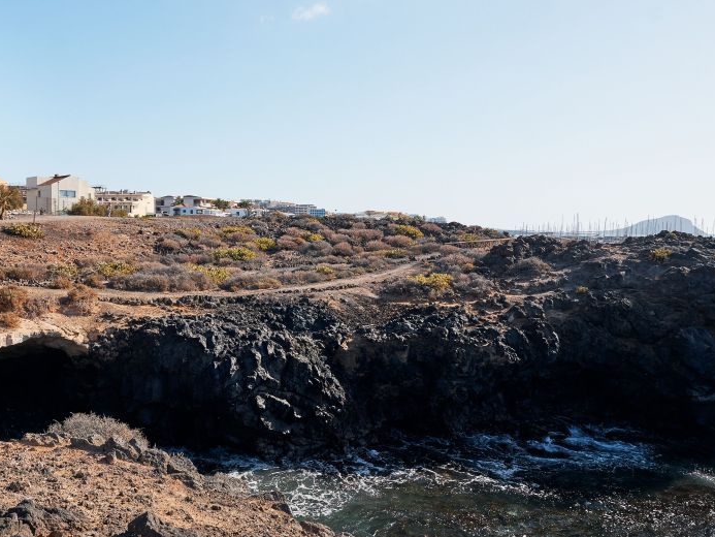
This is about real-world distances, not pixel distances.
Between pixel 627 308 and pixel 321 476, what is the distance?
16765mm

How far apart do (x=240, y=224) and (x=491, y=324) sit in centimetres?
3511

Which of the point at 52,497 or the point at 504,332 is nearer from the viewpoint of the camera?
the point at 52,497

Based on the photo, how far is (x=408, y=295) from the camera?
32.9 m

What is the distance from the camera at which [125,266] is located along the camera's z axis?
35070 mm

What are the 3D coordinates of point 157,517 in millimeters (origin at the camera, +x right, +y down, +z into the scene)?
(-3095, 3845, 9411)

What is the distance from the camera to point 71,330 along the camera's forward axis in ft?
75.4

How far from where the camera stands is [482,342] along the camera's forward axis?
26.5 metres

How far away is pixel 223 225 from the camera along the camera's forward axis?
57.1m

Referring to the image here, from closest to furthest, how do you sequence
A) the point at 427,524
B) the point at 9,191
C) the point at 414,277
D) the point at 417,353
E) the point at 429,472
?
the point at 427,524, the point at 429,472, the point at 417,353, the point at 414,277, the point at 9,191

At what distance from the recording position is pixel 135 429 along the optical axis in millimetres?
21753

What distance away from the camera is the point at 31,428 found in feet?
66.9

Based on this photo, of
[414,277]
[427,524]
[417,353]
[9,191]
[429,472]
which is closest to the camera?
[427,524]

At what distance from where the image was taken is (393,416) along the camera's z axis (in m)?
25.9

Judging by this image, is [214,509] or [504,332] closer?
[214,509]

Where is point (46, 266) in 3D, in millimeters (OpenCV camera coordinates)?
(-17420, -44, 32846)

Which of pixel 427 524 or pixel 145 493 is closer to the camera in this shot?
pixel 145 493

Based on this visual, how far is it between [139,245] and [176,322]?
22366 millimetres

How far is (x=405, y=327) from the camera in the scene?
88.3 feet

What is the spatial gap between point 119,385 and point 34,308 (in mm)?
5027

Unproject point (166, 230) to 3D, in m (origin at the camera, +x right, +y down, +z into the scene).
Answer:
(-15.65, -3.05, 49.49)

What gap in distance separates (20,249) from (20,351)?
15591 millimetres

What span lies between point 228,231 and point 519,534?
129ft
